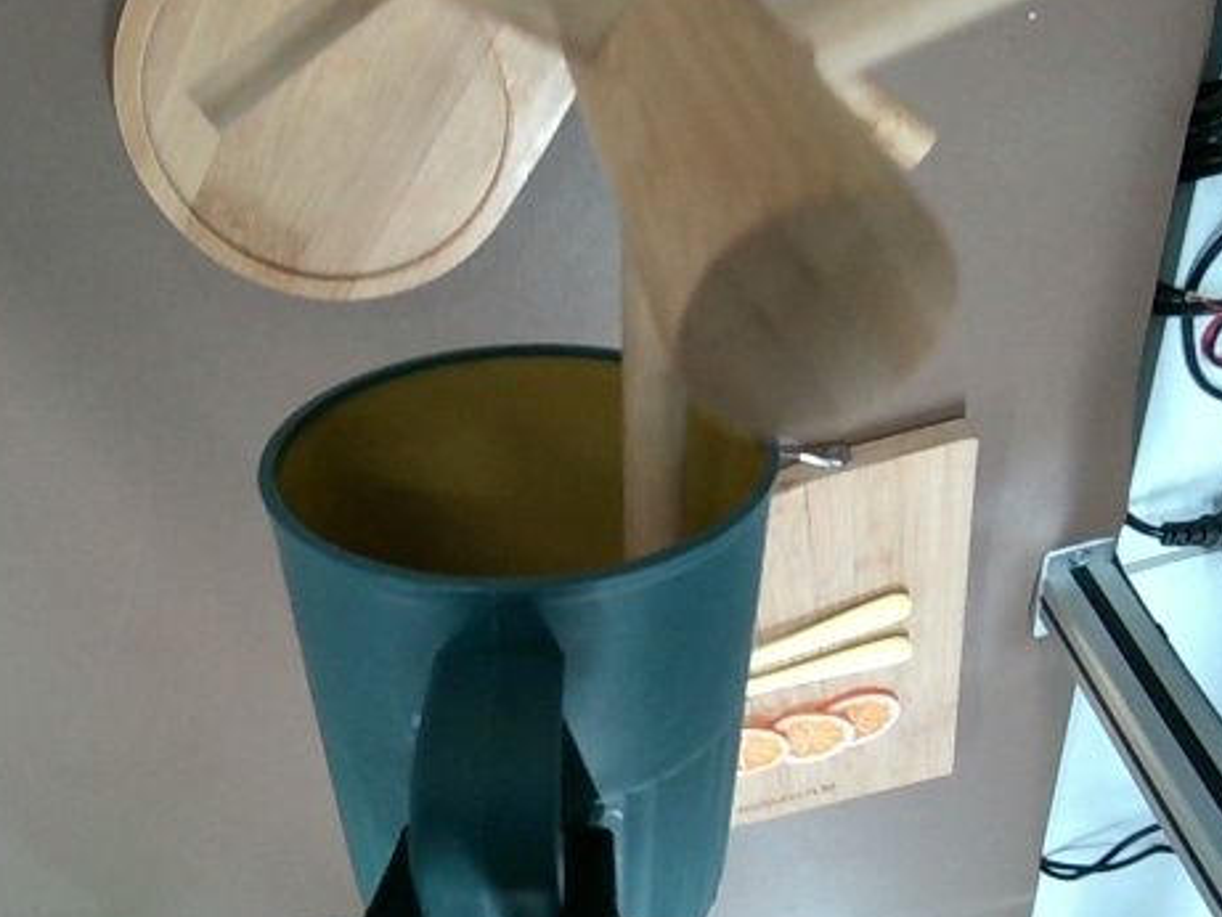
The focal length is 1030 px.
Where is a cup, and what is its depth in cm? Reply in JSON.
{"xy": [515, 682], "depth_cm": 12.6}
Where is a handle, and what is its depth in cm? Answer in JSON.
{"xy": [891, 650], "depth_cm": 59.0}
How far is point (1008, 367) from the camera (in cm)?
47.7
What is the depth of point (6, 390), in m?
0.411
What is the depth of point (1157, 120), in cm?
39.8
